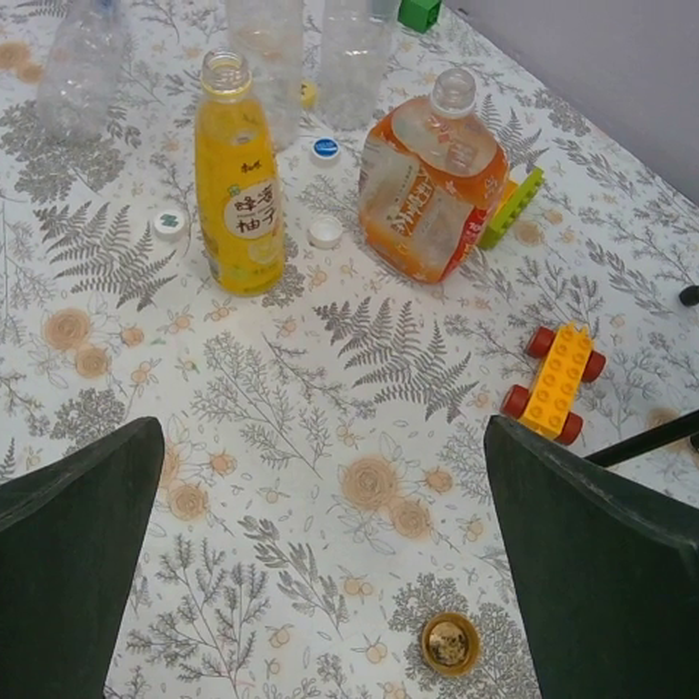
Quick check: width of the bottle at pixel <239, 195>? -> 5.7 centimeters.
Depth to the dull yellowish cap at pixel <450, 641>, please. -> 40.7 centimeters.
